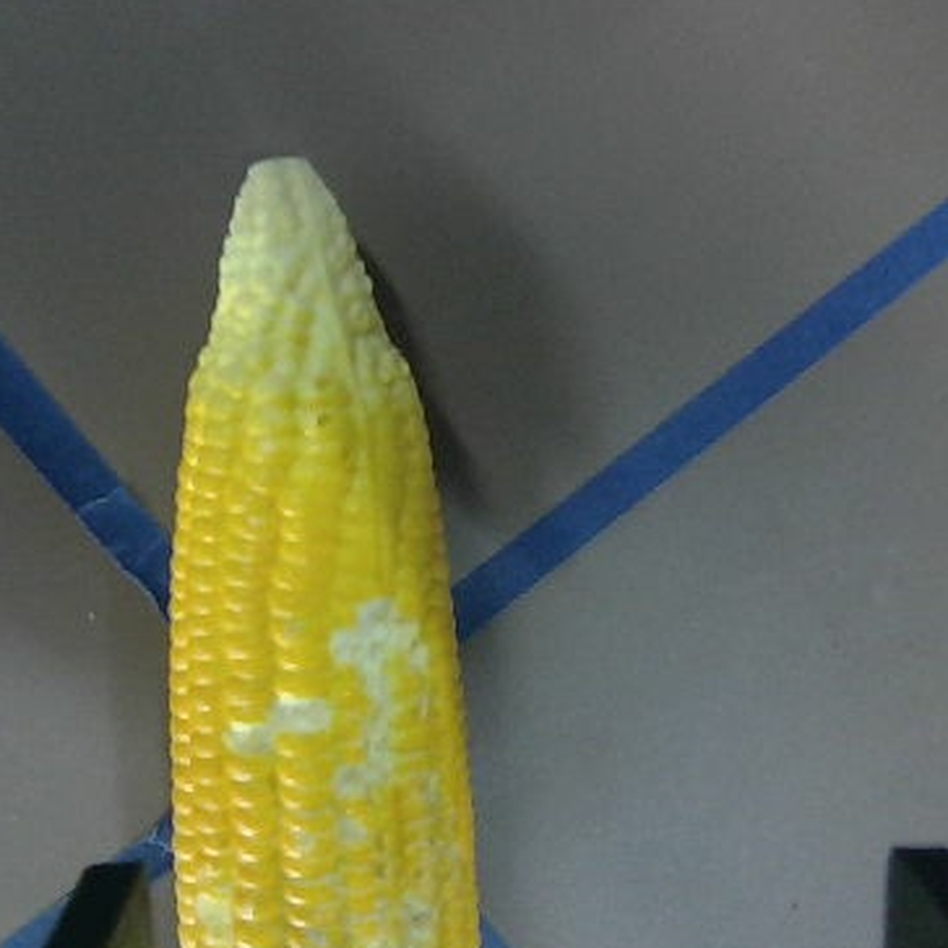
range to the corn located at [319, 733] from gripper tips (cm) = 3.6
